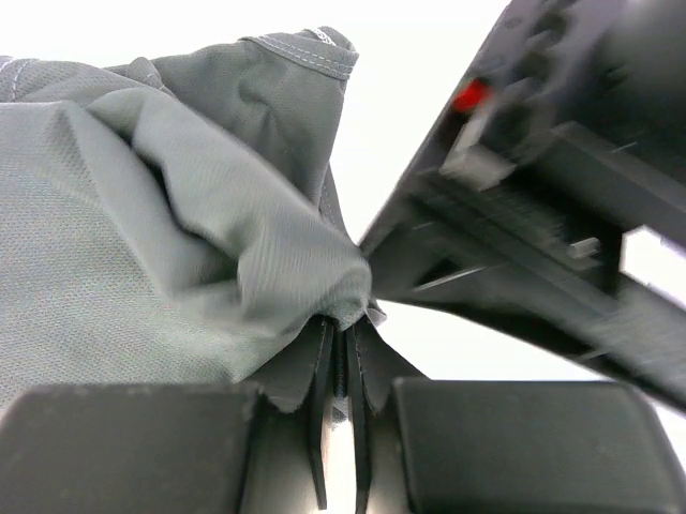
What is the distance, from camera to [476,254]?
111mm

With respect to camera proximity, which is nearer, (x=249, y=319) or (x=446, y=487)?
(x=446, y=487)

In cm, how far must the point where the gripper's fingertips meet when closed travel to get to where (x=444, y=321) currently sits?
18.2

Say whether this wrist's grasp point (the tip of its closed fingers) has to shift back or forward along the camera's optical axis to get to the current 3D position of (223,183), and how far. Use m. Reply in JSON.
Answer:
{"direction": "back", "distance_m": 0.019}

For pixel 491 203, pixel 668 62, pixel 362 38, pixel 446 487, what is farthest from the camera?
pixel 362 38

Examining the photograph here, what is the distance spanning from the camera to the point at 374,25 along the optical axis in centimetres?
21.7

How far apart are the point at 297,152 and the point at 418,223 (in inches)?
3.48

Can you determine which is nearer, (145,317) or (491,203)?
(491,203)

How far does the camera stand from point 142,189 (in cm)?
13.9

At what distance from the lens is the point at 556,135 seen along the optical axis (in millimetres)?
81

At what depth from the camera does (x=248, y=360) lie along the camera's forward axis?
14.3 centimetres

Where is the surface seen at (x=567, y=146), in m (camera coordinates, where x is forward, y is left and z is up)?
(0.082, -0.045, 0.021)

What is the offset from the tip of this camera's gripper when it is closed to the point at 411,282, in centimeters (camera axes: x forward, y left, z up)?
(-1.3, -2.3, 1.2)

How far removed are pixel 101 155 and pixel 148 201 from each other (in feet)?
0.075

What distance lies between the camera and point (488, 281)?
0.384 feet

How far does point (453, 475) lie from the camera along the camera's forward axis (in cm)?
3.1

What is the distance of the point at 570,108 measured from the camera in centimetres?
8.1

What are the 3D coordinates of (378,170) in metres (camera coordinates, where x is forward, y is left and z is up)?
(0.247, -0.023, 0.049)

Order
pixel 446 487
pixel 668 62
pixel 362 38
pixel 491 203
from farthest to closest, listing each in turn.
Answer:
pixel 362 38 → pixel 491 203 → pixel 668 62 → pixel 446 487

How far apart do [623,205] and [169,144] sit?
128mm

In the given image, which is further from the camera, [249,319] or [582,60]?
[249,319]

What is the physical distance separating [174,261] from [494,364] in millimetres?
303

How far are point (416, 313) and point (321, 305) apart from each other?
0.179 m

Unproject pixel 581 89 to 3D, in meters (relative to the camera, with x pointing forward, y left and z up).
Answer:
(0.082, -0.048, 0.033)

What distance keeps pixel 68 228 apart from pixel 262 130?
0.273ft

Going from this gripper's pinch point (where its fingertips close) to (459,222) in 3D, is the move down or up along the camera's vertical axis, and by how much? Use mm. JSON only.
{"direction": "up", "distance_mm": 29}

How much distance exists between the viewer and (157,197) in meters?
0.140
